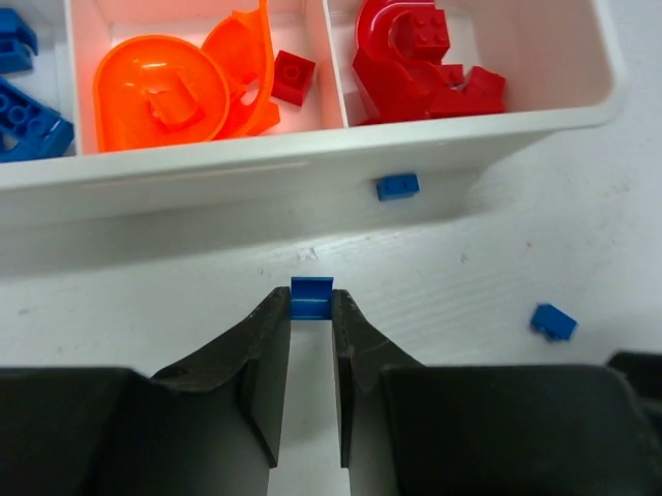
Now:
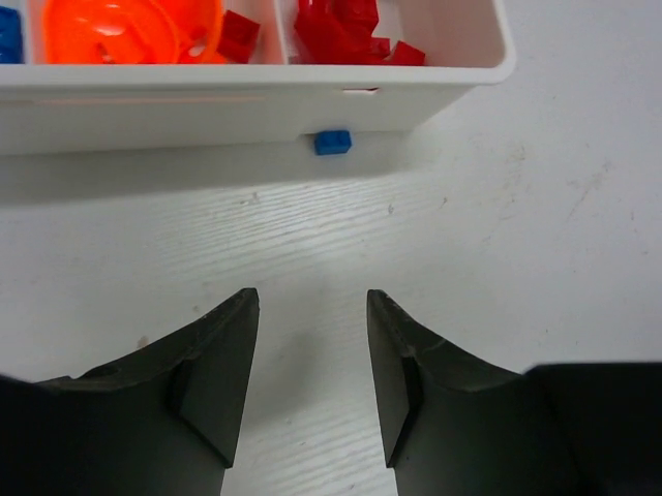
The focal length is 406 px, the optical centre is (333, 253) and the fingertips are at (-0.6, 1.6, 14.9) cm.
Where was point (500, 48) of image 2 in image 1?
[605, 79]
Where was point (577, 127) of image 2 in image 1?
out of view
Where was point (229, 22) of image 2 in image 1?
[281, 64]
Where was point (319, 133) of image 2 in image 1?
[383, 178]
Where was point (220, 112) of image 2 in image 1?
[274, 174]
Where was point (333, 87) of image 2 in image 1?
[398, 146]
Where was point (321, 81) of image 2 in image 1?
[384, 142]
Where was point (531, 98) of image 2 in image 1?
[635, 115]
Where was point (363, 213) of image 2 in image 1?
[432, 264]
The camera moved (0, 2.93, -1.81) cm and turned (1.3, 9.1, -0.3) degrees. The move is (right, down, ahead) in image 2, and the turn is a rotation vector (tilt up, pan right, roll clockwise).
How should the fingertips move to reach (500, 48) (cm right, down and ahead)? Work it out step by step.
Same point in image 1: (605, 79)
Lens distortion: small
With the camera's turn undone = (605, 79) rotated by (-1.3, -9.1, 0.3) degrees = (519, 105)
Shift in y = 105 - 48 = 57 px
Pixels from centre = 105 - 253 = -148 px
Depth = (focal length * move down - pixels from centre * move ahead) / shift = (406 * 2.93 - (-148) * (-1.81)) / 57 = (1189.58 - 267.88) / 57 = 921.7 / 57 = 16.2 cm
Right of the camera = (x - centre x) * depth / focal length = (500 - 333) * 16.2 / 406 = 6.7 cm
Down from the camera = (y - centre y) * depth / focal length = (48 - 253) * 16.2 / 406 = -8.2 cm
Offset = (right, down, depth) - fingertips = (6.7, -8.2, 16.2) - (-0.6, 1.6, 14.9) = (7.3, -9.8, 1.3) cm
Is that point where the fingertips would close? no
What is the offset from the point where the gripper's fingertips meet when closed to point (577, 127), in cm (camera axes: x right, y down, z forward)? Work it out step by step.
Same point in image 1: out of view, so can't triangulate
Depth by eye: about 25.2 cm
Right of the camera: about 15.4 cm
Down from the camera: about -7.9 cm
Offset = (right, down, depth) - fingertips = (15.4, -7.9, 25.2) - (-0.6, 1.6, 14.9) = (16.0, -9.5, 10.3) cm
Is that point where the fingertips would close? no
